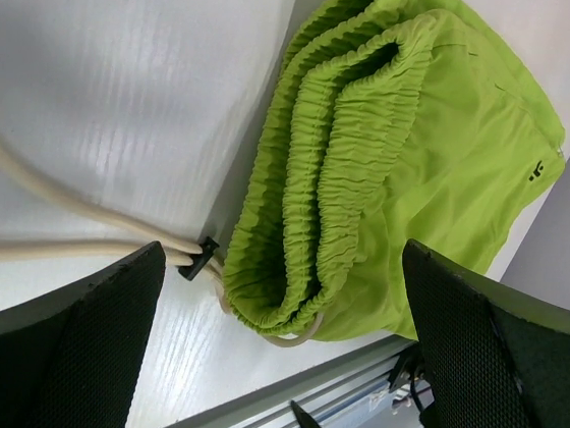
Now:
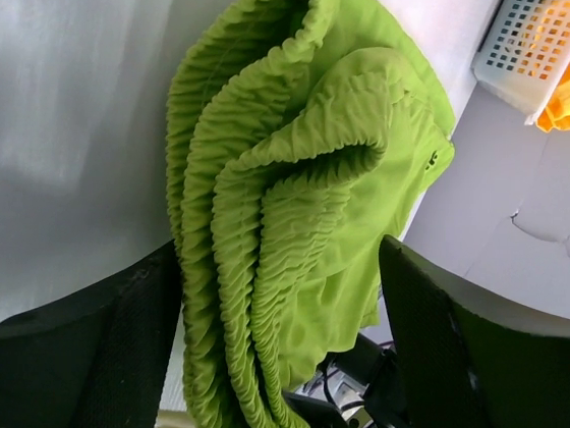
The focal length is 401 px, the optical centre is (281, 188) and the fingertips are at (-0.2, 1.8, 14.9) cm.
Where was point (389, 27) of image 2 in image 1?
[472, 17]
